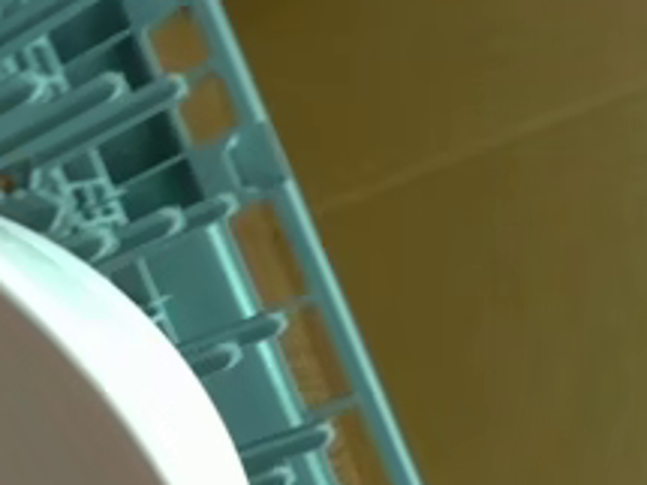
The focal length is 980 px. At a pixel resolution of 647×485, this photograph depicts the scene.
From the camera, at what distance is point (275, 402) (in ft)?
1.462

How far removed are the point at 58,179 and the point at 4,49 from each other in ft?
0.205

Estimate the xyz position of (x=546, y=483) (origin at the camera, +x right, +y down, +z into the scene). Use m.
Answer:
(0.136, 0.149, 0.598)

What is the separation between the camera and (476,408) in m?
0.615

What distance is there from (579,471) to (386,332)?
147 millimetres

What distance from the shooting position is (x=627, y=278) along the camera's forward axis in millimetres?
592

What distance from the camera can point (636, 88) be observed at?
1.960ft

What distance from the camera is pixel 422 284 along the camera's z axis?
2.065 ft

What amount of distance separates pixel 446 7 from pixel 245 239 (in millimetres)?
239

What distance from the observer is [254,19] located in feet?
2.187

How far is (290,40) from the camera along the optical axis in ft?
2.162

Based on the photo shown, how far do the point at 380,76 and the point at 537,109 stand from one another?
10.1 cm

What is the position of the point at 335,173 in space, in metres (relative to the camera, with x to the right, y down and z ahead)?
(0.007, -0.044, 0.649)

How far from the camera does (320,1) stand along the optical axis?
0.654 meters

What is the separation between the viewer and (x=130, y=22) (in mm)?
456

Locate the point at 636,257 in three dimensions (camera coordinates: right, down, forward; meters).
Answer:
(0.184, 0.010, 0.591)
